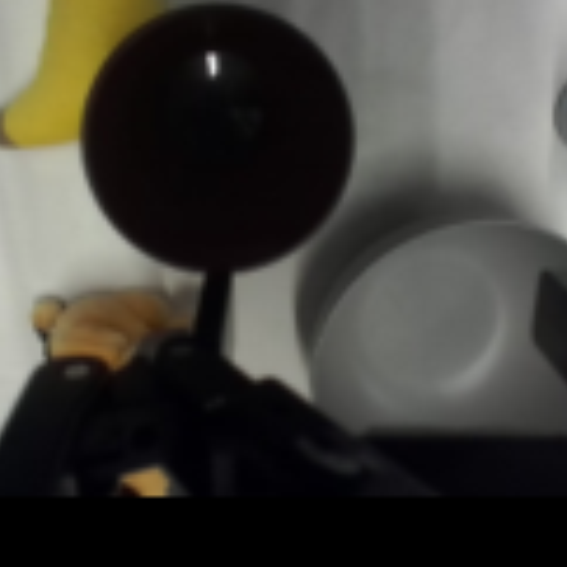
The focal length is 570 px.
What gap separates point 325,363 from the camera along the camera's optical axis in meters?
0.340

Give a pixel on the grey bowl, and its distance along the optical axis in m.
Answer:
[442, 320], 0.372 m

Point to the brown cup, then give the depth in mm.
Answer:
(213, 133), 298 mm

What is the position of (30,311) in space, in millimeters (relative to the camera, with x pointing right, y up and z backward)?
(-153, -16, -350)

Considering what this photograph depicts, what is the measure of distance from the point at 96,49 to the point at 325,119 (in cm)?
12.5

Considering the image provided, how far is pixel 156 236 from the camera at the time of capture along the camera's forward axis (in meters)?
0.218

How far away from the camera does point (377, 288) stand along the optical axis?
35.8 cm

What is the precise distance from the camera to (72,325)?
31.0 cm

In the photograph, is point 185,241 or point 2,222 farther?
point 2,222

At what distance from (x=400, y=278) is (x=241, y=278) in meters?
0.100

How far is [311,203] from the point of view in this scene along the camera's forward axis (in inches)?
8.61

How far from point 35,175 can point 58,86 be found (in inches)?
2.69

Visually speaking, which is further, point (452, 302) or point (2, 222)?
point (452, 302)

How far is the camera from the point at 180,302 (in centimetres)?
35.5

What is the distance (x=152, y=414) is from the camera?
0.104m

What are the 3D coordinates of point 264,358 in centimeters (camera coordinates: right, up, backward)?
(-1.2, -4.8, -37.6)

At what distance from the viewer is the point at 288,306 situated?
36.4 cm

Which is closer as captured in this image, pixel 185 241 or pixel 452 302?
pixel 185 241

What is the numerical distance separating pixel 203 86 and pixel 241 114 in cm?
2.5
